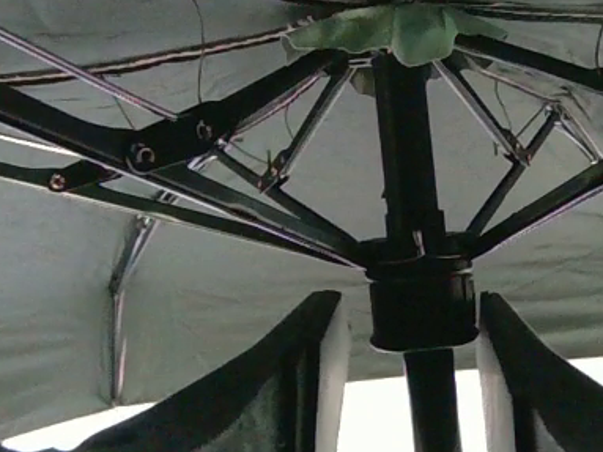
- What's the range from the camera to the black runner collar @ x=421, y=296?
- The camera is 14.9 cm from the black runner collar @ x=421, y=296.
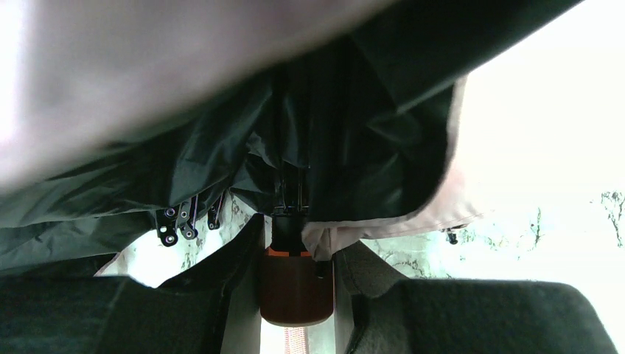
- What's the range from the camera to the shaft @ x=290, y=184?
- The camera is 10.9 cm from the shaft @ x=290, y=184.
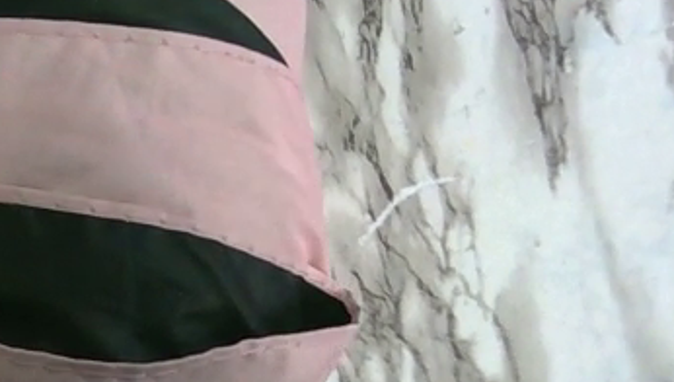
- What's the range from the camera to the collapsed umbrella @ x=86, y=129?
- The camera is 9.2 cm from the collapsed umbrella @ x=86, y=129.
